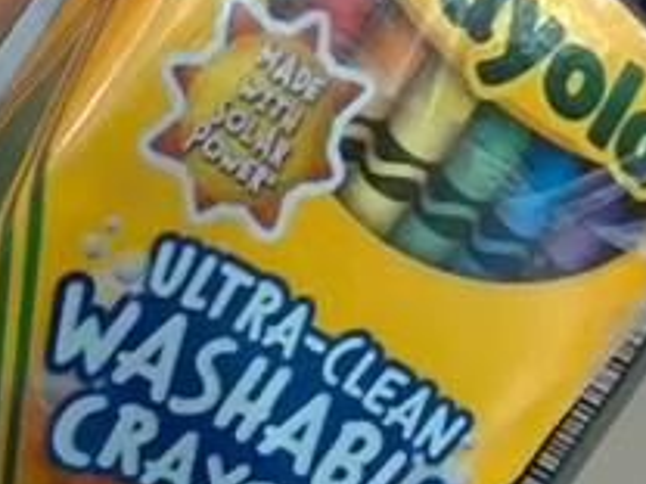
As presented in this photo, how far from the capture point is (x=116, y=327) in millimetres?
99

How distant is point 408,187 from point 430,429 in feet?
0.09

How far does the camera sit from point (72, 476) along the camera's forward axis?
0.324 ft

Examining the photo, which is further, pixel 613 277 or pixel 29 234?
pixel 613 277

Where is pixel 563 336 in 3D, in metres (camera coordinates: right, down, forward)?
(0.026, 0.011, 0.122)

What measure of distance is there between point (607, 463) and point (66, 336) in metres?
0.12

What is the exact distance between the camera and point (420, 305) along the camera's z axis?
0.11 m

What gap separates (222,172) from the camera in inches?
3.99

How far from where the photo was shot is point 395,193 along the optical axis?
0.359ft

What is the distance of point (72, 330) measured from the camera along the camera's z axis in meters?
0.10

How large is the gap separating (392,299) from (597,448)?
0.08 metres

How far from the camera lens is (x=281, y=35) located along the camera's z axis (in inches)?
4.00

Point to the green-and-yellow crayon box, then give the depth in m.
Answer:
[374,299], 0.110 m

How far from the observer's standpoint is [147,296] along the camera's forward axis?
0.10m

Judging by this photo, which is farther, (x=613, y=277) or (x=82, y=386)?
(x=613, y=277)

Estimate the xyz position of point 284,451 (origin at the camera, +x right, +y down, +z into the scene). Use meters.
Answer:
(-0.004, 0.022, 0.108)

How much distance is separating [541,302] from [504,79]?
0.03 meters
